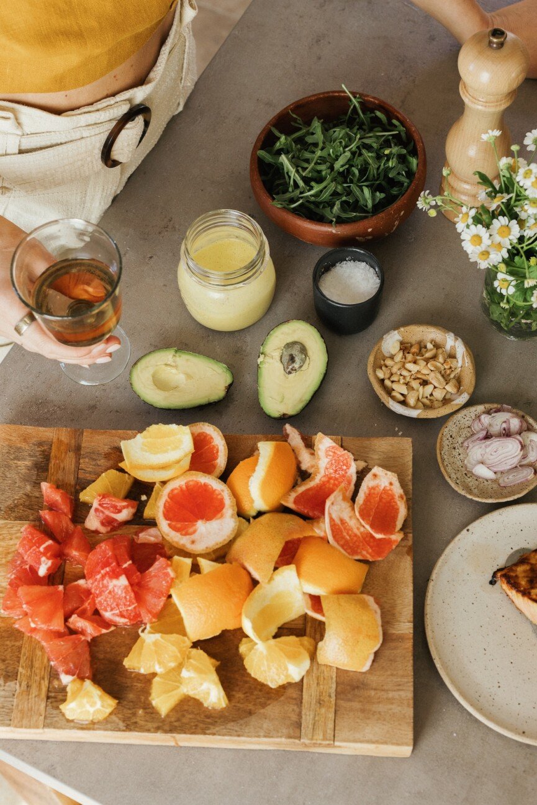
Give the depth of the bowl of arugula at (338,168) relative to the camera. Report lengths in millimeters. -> It's about 1125 mm away.
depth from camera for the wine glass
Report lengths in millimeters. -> 1005 mm.
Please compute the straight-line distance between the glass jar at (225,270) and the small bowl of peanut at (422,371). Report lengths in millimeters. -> About 218 mm apart.
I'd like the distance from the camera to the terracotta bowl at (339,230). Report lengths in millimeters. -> The camera is 1095 mm from the terracotta bowl at (339,230).
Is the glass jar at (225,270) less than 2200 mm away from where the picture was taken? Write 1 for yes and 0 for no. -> 1
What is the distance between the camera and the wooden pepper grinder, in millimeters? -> I'd say 1063 mm.
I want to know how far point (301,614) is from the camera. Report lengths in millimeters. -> Estimated at 1008 mm.
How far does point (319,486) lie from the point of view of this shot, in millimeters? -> It's 1048 mm away.
